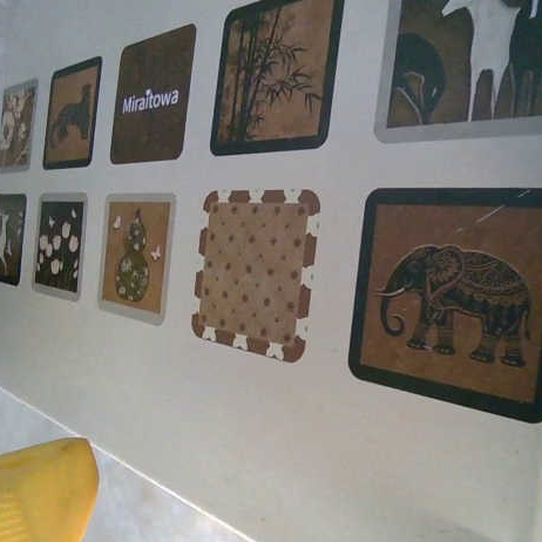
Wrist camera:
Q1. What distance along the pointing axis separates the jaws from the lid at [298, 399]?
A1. about 1.3 centimetres

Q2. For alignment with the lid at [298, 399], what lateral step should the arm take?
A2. left: 0.6 centimetres

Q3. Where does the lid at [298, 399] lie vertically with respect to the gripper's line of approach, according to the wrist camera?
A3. up: 0.5 centimetres

